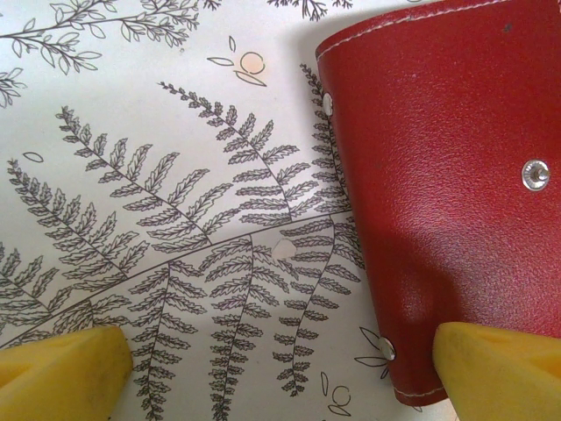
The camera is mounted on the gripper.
### is the point at (300, 401) further away than 20 cm from cam
Return a boolean.
false

### Which one is closer to the lens, the point at (47, 399) or the point at (474, 109), in this image? Reply in plain English.
I'd say the point at (47, 399).

### How far are the point at (474, 109) and the card holder seen at (438, 174) from each other? Answer in centimetres. Reply in plain English.
Best guess: 2.1 cm.

### what is distance of the card holder seen at (438, 174) to the camera
Answer in centimetres. Reply in plain English.
Around 9.1 cm.

